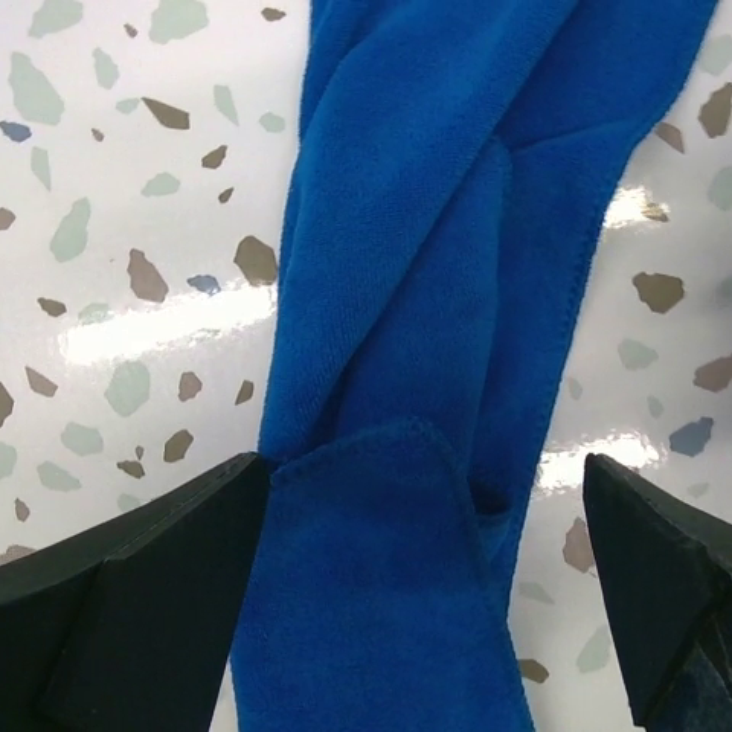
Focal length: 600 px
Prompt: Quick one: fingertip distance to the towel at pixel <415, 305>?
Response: 5.6 cm

